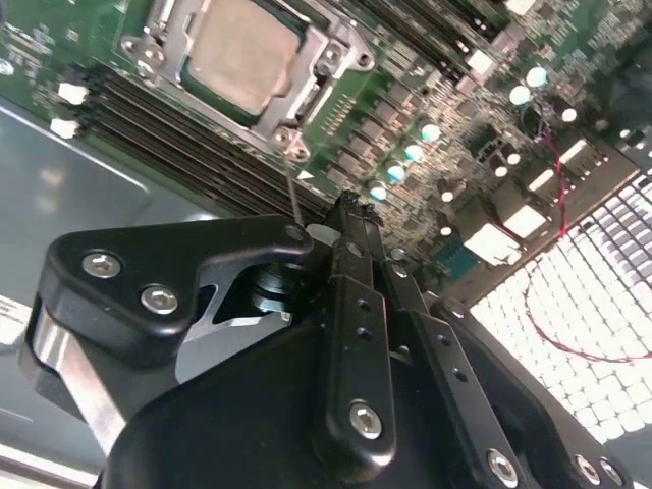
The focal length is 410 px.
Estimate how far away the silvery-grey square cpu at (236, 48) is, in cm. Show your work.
Actual size: about 4.3 cm
Edge pixels: (201, 25), (287, 83)
Apparent size = sqrt((287 - 201)^2 + (83 - 25)^2) = 104 px
Distance = focal length * actual size / apparent size = 410 * 4.3 / 104 = 17.0 cm
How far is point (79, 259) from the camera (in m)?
0.069
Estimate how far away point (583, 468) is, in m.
0.076
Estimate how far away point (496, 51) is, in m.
0.160
